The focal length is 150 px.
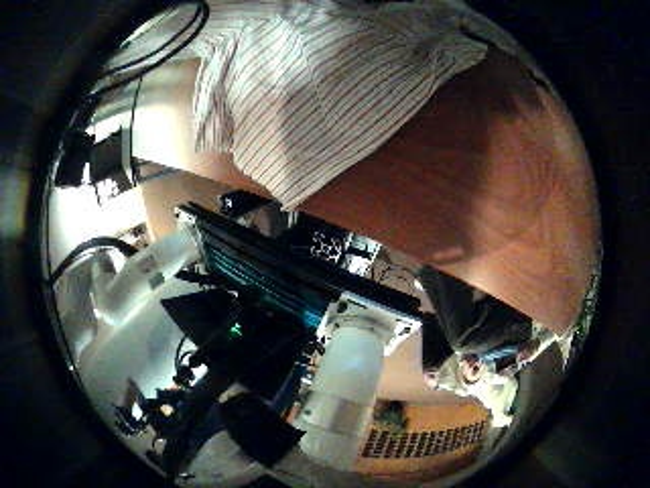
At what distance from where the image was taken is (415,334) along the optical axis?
116.4 cm

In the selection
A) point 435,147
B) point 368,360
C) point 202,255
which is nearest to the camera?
point 435,147

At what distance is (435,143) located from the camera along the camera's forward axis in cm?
6.3

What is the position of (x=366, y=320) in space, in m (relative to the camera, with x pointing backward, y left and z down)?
(-0.211, -0.069, 0.121)

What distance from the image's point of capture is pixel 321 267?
0.803 feet

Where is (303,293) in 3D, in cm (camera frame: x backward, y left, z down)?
(-25.4, 2.9, 9.1)

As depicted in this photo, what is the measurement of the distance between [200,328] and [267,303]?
17.8 cm

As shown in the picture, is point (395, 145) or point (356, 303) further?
point (356, 303)

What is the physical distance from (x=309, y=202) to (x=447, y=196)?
0.09 meters

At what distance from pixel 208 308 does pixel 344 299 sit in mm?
388

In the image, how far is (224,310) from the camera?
0.37 meters

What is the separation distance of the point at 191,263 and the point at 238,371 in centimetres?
28.6

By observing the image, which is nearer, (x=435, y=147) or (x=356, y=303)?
(x=435, y=147)

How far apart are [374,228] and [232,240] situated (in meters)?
0.27

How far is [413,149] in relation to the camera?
7.0cm

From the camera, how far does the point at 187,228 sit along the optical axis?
12.08 inches

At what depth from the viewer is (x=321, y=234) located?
24.2cm

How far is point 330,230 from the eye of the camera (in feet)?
0.81

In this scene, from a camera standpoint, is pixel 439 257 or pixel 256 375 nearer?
pixel 439 257

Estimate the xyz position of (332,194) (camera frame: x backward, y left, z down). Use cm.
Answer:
(-10.2, -0.8, -3.1)

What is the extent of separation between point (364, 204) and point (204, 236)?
0.37 metres

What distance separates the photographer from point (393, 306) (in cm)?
19.9

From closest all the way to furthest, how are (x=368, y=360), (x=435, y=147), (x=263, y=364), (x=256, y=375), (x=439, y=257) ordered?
(x=435, y=147) < (x=439, y=257) < (x=368, y=360) < (x=256, y=375) < (x=263, y=364)
